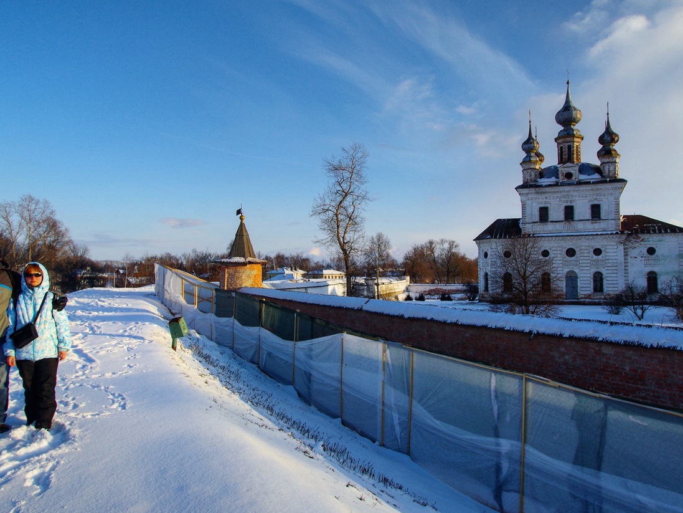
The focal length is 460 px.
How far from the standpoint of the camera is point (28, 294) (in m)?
4.90

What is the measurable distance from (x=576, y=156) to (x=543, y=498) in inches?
1596

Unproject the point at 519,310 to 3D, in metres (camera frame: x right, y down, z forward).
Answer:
(11.57, 3.47, 29.02)

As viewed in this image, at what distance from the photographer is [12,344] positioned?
4.90m

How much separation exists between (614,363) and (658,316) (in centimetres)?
2636

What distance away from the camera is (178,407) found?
235 inches

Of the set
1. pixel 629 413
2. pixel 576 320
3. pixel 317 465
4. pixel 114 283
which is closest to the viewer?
pixel 629 413

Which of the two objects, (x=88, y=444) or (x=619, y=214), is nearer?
(x=88, y=444)

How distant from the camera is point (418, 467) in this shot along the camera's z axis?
22.7 ft

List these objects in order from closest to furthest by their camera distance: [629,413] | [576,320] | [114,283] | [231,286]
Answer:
[629,413]
[576,320]
[231,286]
[114,283]

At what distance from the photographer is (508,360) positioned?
8.80 meters

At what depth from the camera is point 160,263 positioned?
89.0 feet

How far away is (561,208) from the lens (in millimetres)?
39238

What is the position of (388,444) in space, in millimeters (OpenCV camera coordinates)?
(811, 3024, 7574)

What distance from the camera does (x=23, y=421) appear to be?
5282 millimetres

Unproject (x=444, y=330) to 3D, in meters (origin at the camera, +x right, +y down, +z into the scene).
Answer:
(2.37, 1.65, 10.29)

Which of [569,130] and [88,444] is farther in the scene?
[569,130]

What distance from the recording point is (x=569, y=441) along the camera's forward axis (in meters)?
4.98

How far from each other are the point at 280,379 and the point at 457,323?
14.8ft

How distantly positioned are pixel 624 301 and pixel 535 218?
11030 mm

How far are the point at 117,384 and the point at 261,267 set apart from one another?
11.5 m

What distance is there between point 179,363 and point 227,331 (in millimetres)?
5594

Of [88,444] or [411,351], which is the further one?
[411,351]
